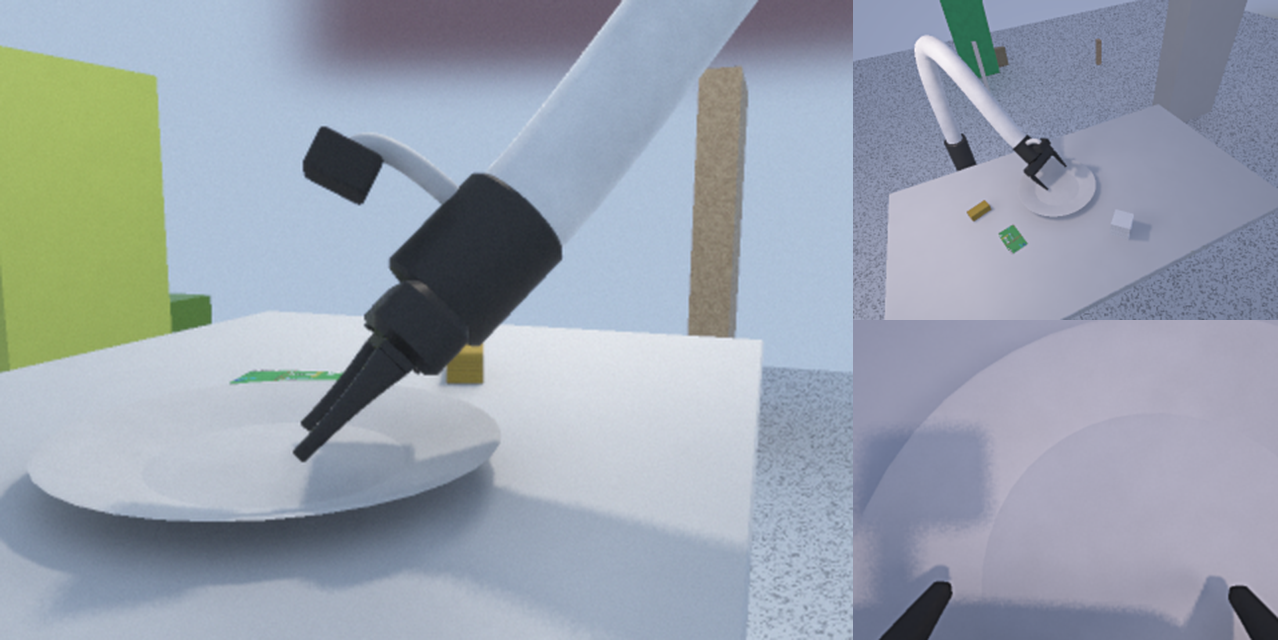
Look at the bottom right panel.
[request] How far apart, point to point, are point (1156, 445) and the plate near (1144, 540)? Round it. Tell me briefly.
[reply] approx 2 inches
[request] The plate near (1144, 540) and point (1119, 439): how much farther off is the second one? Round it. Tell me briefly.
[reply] 1 inch farther.
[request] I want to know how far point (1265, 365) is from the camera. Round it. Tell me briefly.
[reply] It's about 6 inches away.
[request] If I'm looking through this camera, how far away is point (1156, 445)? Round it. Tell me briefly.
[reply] 7 inches from the camera.
